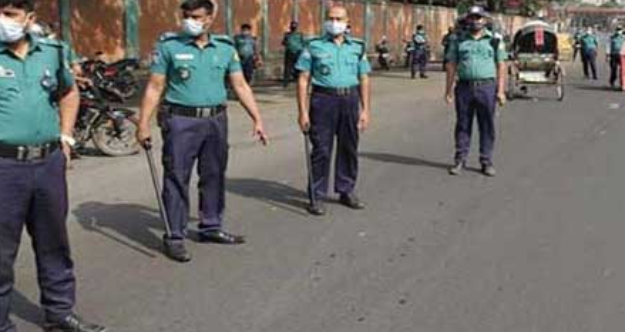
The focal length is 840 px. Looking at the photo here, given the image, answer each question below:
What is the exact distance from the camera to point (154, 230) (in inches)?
262

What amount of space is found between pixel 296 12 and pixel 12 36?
954 inches

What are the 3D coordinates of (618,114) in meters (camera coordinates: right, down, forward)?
(5.56, -0.92, 14.76)

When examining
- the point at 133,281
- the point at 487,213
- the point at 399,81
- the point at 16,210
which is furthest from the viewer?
the point at 399,81

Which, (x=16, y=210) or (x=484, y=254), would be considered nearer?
(x=16, y=210)

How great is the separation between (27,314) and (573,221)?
415 cm

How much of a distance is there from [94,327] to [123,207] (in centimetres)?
312

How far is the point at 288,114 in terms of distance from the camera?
597 inches

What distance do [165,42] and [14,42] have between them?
1741 mm

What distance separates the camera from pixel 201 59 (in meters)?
5.75

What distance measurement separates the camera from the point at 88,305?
4907 mm

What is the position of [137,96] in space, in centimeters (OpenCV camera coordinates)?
(-356, -143, 1745)

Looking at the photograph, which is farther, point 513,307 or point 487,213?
point 487,213

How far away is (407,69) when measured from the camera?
30.9 meters

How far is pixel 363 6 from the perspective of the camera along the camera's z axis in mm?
33270

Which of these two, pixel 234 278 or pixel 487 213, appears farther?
pixel 487 213

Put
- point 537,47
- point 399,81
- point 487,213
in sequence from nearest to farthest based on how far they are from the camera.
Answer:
point 487,213, point 537,47, point 399,81

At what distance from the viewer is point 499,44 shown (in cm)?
883

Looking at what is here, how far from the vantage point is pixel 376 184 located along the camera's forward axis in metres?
8.41

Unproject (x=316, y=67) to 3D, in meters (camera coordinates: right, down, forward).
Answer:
(0.04, -0.84, 7.19)

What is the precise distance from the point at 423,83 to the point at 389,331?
64.0 ft

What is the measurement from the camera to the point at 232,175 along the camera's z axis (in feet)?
29.6

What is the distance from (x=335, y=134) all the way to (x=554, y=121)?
751 centimetres
